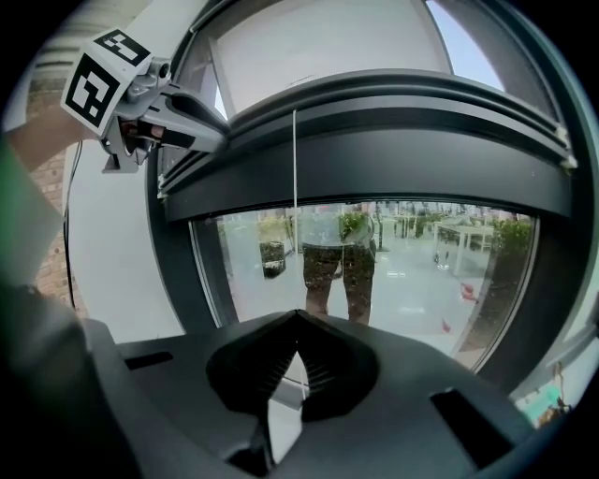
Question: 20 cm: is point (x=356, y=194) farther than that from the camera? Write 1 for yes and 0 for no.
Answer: 0

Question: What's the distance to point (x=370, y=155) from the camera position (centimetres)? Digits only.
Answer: 10.8

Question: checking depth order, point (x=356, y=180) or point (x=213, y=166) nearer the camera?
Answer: point (x=356, y=180)

